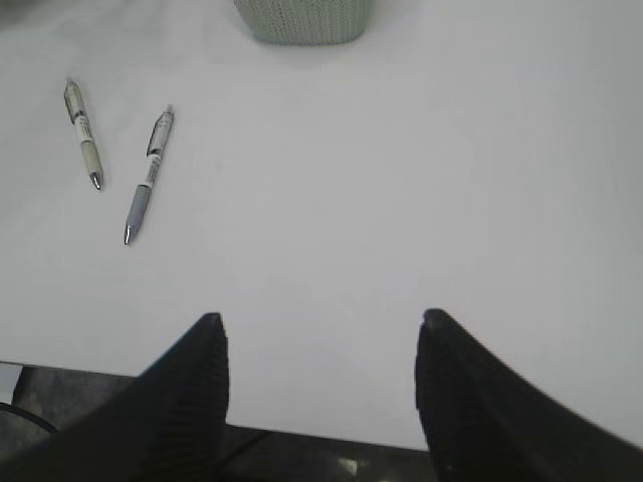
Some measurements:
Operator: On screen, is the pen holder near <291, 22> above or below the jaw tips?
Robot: The pen holder near <291, 22> appears above the jaw tips in the image.
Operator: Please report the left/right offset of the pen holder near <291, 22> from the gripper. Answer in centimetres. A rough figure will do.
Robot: About 2 centimetres left.
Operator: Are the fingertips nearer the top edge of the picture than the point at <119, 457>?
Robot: Yes.
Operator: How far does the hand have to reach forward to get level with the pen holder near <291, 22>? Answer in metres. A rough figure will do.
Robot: 0.41 metres in the pointing direction.
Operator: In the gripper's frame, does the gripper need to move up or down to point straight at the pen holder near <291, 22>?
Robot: You'd move up.
